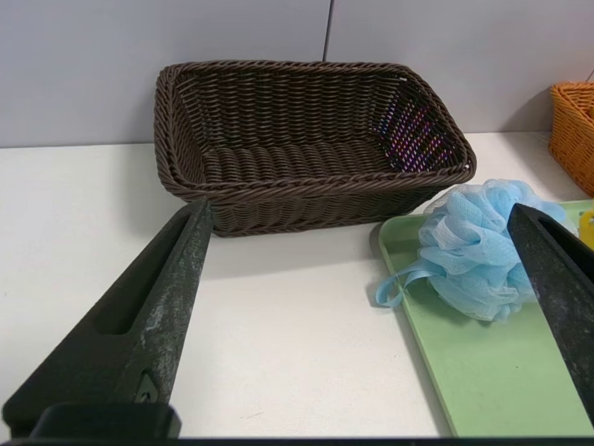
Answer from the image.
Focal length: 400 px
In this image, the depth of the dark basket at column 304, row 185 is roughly thirteen inches.
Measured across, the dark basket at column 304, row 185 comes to seven inches.
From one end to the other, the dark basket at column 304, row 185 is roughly twelve inches.
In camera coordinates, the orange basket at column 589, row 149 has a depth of twenty inches.
